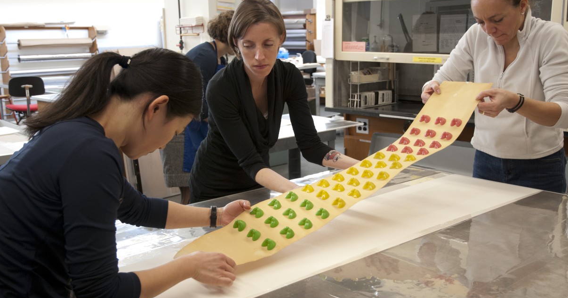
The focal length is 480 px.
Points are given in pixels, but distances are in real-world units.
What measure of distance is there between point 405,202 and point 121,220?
0.83m

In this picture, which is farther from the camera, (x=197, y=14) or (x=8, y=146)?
(x=197, y=14)

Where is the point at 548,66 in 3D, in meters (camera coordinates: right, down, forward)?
(0.83, -0.26, 1.51)

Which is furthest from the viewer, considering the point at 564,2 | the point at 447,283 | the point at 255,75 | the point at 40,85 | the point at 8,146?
the point at 40,85

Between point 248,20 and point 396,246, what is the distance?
0.76 m

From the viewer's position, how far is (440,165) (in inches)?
106

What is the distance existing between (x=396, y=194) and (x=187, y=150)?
1651 mm

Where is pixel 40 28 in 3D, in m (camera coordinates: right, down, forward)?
(-3.48, -1.72, 6.89)

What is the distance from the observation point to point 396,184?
1709 millimetres

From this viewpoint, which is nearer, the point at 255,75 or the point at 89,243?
the point at 89,243

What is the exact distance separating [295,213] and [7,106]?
566 centimetres

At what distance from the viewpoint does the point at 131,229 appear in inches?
51.9

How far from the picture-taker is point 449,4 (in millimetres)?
2672

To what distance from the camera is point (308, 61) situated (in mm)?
7907

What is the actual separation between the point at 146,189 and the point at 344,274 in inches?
119

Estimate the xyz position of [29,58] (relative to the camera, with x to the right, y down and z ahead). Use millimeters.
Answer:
(-3552, -1264, 6741)

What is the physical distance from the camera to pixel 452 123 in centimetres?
159

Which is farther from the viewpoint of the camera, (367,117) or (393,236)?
(367,117)

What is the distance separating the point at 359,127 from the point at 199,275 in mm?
2352

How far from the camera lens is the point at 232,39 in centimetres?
150

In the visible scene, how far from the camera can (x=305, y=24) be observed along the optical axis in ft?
29.3

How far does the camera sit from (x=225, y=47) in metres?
2.74

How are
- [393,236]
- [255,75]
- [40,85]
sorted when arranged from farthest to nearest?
[40,85], [255,75], [393,236]
